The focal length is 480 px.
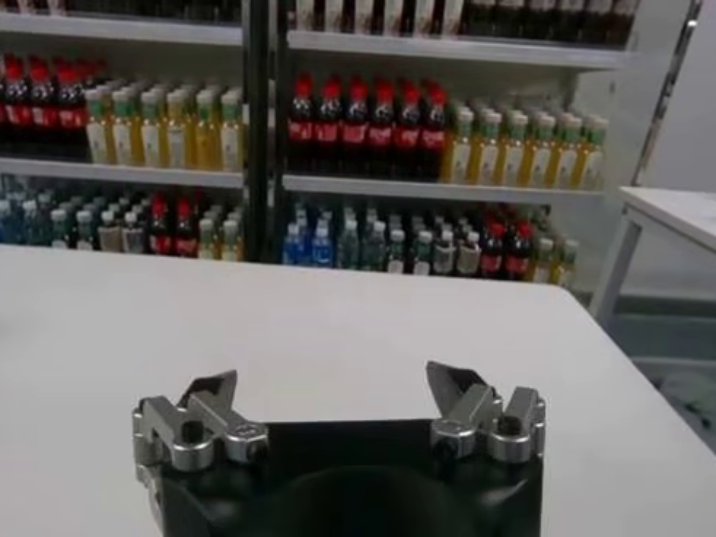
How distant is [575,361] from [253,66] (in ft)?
3.074

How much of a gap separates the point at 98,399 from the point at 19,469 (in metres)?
0.078

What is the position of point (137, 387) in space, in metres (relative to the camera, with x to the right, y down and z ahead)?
(-0.192, 0.104, 0.406)

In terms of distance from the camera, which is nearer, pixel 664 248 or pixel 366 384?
pixel 366 384

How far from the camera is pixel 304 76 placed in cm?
126.7

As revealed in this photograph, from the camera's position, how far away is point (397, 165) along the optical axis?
1.341m

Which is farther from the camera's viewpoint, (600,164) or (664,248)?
(664,248)

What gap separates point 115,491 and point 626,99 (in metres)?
1.416

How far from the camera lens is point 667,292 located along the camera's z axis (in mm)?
2304

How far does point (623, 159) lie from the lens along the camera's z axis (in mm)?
1293

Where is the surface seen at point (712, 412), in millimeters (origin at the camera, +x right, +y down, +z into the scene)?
(911, 371, 1304)

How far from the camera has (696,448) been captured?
0.414 meters

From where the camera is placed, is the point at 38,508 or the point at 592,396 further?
the point at 592,396

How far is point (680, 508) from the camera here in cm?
35.6

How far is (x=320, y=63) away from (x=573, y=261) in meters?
0.947

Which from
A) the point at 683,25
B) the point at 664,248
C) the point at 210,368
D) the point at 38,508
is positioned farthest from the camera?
the point at 664,248

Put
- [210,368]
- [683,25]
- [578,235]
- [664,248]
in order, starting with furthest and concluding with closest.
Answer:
[664,248]
[578,235]
[683,25]
[210,368]

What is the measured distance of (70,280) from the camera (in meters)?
0.556

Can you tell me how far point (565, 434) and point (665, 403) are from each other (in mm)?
123

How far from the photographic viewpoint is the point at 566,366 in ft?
1.643

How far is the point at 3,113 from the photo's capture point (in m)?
1.216

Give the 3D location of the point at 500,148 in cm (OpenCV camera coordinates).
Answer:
(37.7, -32.0, 132.0)

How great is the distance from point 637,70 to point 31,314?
1.401 meters
